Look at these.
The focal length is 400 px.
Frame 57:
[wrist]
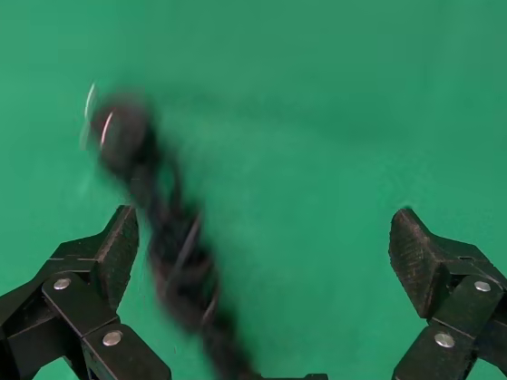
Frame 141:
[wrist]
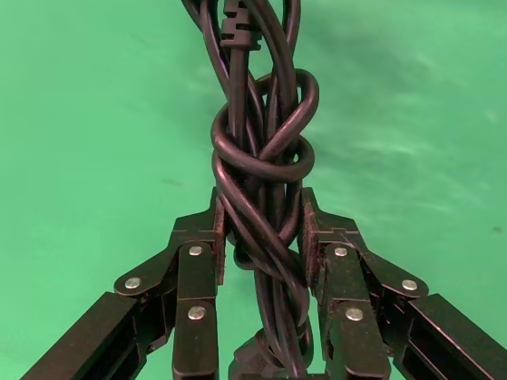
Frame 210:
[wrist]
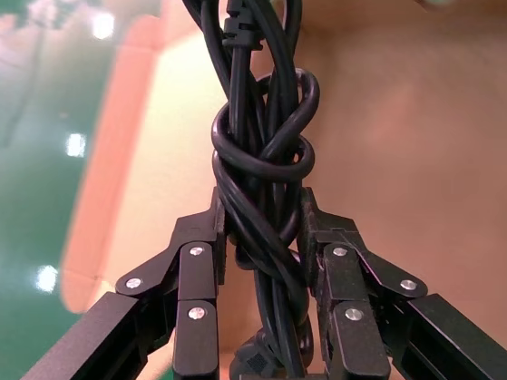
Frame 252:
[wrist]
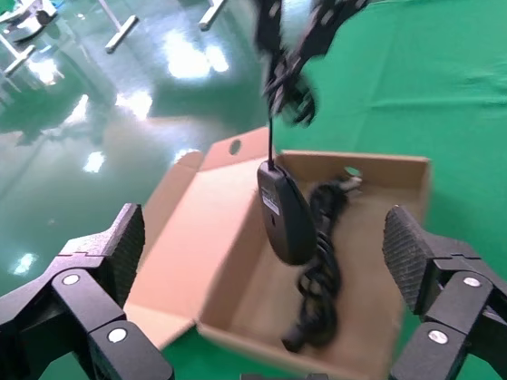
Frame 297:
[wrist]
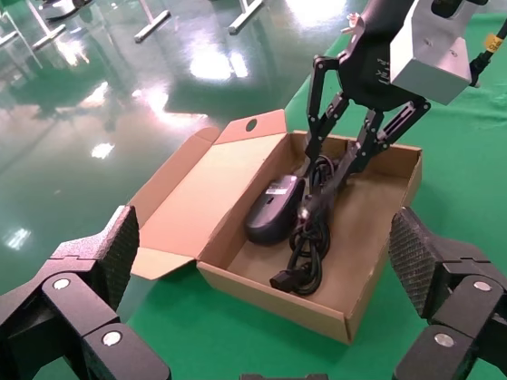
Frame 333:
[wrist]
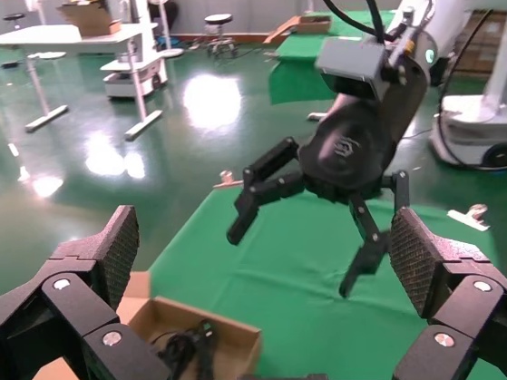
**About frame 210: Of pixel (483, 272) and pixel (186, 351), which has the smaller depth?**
Pixel (186, 351).

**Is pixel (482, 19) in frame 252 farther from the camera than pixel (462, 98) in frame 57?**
Yes.

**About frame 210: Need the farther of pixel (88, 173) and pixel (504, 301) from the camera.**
Pixel (88, 173).

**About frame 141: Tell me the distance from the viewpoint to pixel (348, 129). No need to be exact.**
22 centimetres.

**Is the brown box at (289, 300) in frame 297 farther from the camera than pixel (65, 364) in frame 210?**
Yes.

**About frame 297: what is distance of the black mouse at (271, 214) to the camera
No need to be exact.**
49 centimetres.

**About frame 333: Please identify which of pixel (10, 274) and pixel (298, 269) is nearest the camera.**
Pixel (298, 269).

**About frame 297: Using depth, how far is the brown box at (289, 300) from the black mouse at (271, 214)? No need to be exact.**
13 centimetres.

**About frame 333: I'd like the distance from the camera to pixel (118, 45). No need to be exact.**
287 centimetres.

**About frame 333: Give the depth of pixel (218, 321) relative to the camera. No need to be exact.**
56 centimetres.

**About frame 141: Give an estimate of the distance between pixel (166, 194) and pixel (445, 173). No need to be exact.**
16 centimetres.

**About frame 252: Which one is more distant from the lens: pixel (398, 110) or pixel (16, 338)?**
Pixel (398, 110).

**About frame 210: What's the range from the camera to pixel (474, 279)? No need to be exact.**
20 centimetres.

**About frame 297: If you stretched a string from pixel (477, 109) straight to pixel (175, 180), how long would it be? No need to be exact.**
45 centimetres.

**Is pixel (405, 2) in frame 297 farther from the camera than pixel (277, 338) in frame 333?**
No.

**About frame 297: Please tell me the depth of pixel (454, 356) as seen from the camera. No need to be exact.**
8 centimetres.

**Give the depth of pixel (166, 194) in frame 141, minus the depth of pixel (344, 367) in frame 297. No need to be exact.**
-14 centimetres.

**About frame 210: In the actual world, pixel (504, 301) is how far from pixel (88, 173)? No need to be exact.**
35 centimetres.

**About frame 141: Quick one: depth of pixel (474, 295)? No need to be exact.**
25 centimetres.

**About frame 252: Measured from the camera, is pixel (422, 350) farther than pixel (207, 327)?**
No.

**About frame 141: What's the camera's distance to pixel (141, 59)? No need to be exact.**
22 centimetres.

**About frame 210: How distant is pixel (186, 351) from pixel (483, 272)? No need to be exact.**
18 centimetres.

